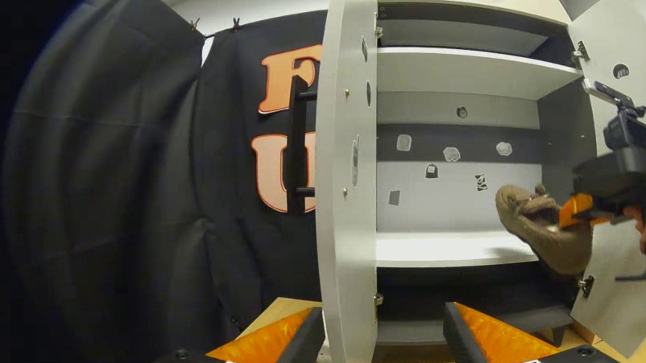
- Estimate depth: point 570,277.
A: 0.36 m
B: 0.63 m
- A: 0.36 m
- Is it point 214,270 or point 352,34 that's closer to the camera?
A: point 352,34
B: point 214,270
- A: point 352,34
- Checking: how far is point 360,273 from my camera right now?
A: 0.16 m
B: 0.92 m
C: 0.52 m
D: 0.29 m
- D: 0.29 m
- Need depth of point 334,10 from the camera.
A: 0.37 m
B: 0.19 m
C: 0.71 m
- B: 0.19 m
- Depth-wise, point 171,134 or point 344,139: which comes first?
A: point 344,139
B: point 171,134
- A: point 344,139
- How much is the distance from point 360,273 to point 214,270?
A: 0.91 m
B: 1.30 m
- A: 0.91 m
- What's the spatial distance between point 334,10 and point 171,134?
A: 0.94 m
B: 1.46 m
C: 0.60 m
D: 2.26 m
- A: 0.94 m
